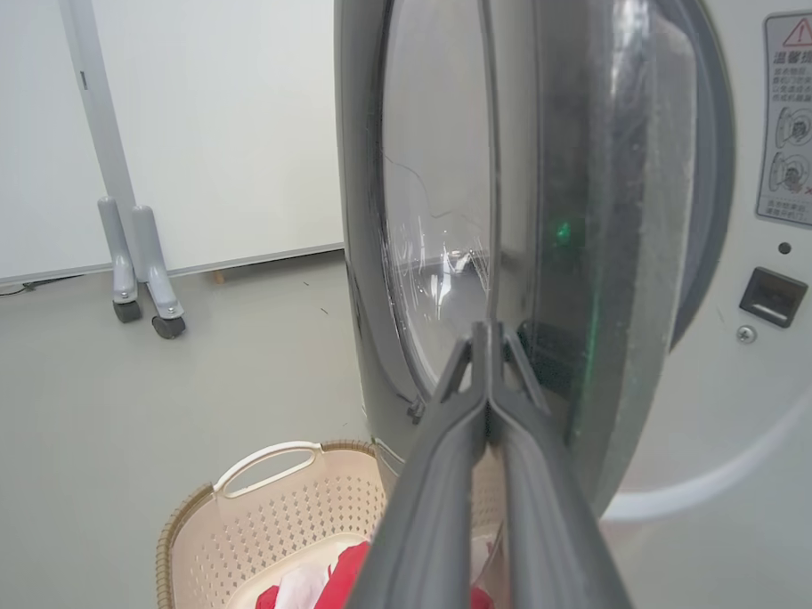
Prompt: the dark latch socket, width
a) 30 millimetres
b) 18 millimetres
Response: b

Prompt: Can you tell how far the grey stand is from the camera?
a) 219 millimetres
b) 454 millimetres
c) 1953 millimetres
d) 942 millimetres
Response: d

Prompt: Work out how far the warning sticker is from the camera's viewpoint.
a) 527 millimetres
b) 132 millimetres
c) 1052 millimetres
d) 264 millimetres
Response: b

